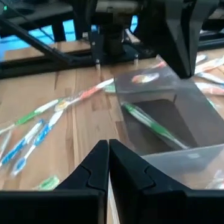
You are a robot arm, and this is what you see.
Can you tell if the spot at pixel column 94, row 106 is more than 350mm away from the camera? Answer yes or no. -> Yes.
Which is farther from the spot the photo was taken from, the spot at pixel column 21, row 183 or the green toothbrush located at column 150, row 124? Answer in a sentence. -> The green toothbrush located at column 150, row 124, it's more distant.
From the camera's point of view, which is nearer: the spot at pixel column 3, row 60 or the tub located at column 172, row 115? Answer in a sentence. -> That's the tub located at column 172, row 115.
the depth at the spot at pixel column 34, row 24? Measure in mm. Tell me briefly. -> Roughly 706mm from the viewpoint.
The spot at pixel column 42, row 154 is how far from the camera? Measure in mm. Tell me briefly. -> Around 356mm.
